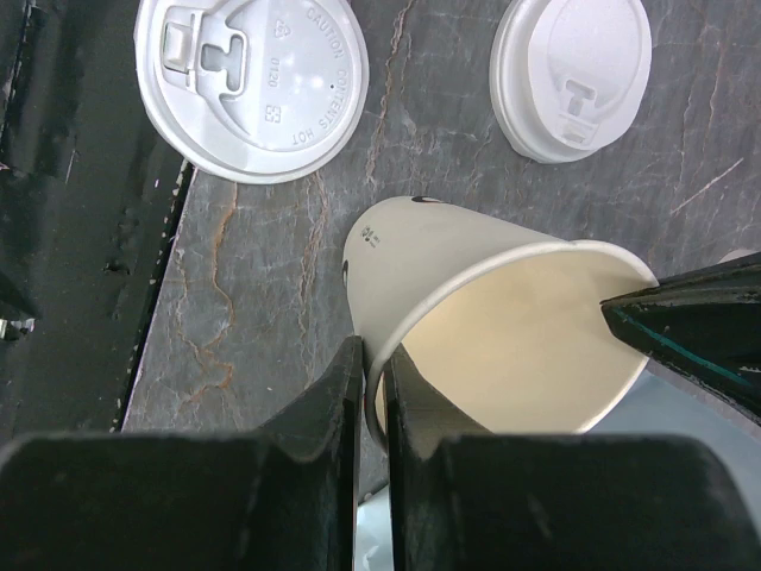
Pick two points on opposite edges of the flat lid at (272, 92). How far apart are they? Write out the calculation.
Real size ≈ 8.7 cm
Opposite edges: (140, 92), (366, 92)
Apparent size = 366 - 140 = 226 px
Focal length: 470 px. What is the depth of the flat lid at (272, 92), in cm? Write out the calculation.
Distance = focal length × real size / apparent size = 470 × 8.7 / 226 = 18.1 cm
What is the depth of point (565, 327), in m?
0.174
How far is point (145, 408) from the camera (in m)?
0.221
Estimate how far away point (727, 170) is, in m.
0.319
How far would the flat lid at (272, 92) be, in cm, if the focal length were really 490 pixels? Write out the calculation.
Distance = focal length × real size / apparent size = 490 × 8.7 / 226 = 18.9 cm
